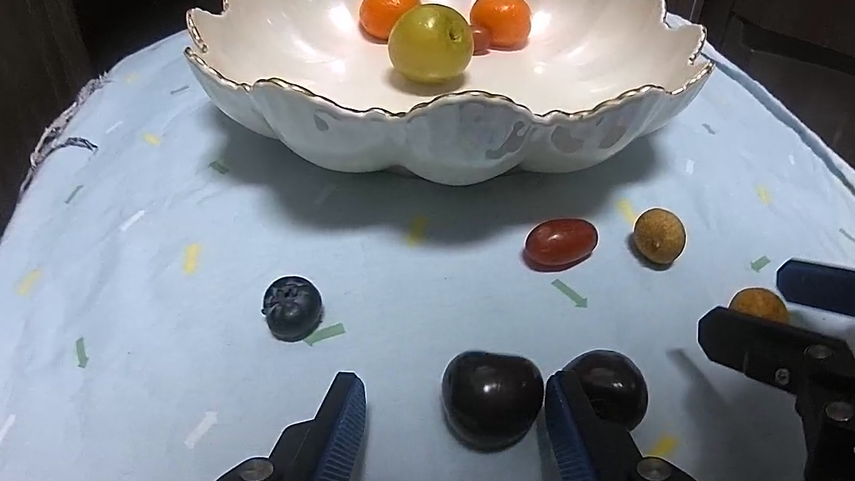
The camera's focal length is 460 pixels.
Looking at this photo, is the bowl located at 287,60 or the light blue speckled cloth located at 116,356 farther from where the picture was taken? the bowl
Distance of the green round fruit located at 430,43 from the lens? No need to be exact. 23 centimetres
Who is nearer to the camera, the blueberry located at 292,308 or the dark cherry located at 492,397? the dark cherry
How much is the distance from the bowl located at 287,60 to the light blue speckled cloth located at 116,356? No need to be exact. 20 centimetres
